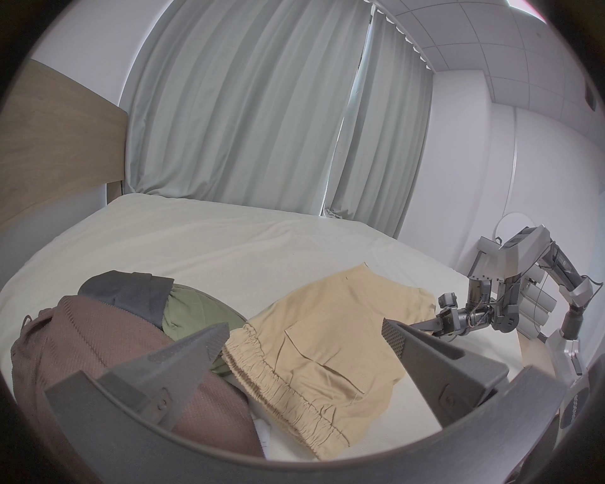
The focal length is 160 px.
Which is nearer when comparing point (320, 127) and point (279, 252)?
point (279, 252)

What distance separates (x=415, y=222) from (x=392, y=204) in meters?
0.442

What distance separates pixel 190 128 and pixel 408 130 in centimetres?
210.8

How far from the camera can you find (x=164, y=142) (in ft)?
2.186

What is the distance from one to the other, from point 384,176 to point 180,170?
72.29 inches

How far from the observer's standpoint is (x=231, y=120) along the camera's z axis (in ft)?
2.642

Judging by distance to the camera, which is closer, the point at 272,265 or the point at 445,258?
the point at 272,265

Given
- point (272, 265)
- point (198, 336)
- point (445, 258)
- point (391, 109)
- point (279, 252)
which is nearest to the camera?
point (198, 336)

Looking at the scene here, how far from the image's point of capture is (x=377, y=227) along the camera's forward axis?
1809 mm

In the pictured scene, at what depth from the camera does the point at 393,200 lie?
1.734 metres

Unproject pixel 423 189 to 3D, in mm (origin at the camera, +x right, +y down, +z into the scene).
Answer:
(1546, -676, 1732)

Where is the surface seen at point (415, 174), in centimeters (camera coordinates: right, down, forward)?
(148.4, -88.4, 178.1)

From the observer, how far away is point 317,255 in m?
0.548

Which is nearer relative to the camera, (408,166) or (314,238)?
(314,238)

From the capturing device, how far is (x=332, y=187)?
1360 mm

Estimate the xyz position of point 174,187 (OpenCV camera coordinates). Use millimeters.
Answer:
(-767, -332, 799)

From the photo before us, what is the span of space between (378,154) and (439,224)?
44.71 inches

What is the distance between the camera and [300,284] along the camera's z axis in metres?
0.364

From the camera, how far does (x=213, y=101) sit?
27.34 inches

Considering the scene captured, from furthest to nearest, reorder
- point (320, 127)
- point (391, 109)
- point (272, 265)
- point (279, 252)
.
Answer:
point (391, 109) → point (320, 127) → point (279, 252) → point (272, 265)

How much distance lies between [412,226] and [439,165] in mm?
870

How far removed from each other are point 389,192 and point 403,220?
510 millimetres

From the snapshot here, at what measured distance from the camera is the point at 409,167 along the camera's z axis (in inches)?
65.69
